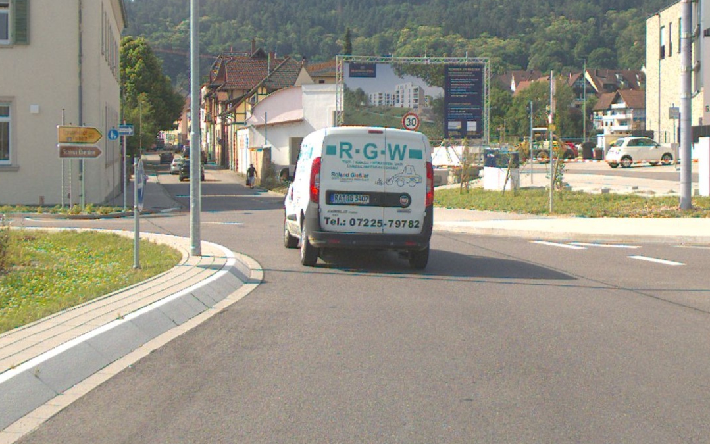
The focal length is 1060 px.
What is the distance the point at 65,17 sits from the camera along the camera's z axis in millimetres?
37209

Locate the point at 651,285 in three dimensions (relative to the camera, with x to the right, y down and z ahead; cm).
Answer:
(372, 76, 1333)

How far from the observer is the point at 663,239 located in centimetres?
1955

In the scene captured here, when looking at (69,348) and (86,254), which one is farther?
(86,254)

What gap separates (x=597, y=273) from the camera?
1485cm

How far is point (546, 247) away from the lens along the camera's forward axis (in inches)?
741

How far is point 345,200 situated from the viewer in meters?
13.8

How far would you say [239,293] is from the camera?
37.4ft

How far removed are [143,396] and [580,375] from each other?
3070 mm

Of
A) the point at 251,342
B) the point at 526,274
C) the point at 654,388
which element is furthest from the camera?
the point at 526,274

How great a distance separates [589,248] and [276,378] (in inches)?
479

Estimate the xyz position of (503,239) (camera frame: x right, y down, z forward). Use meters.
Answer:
(2.86, 0.33, 20.50)

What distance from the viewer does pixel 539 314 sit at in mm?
10477

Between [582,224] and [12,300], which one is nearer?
[12,300]

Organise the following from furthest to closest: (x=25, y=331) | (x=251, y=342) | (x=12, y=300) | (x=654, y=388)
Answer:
(x=12, y=300) > (x=251, y=342) > (x=25, y=331) > (x=654, y=388)

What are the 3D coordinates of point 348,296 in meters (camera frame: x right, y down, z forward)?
(-0.07, 0.75, 11.36)

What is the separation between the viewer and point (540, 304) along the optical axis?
11.4 m

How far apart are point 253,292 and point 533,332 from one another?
357cm

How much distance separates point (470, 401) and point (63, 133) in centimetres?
2612

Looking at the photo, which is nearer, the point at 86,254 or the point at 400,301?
the point at 400,301

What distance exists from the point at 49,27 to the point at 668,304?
98.6ft

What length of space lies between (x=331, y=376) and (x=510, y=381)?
122 centimetres

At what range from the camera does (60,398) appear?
661 centimetres
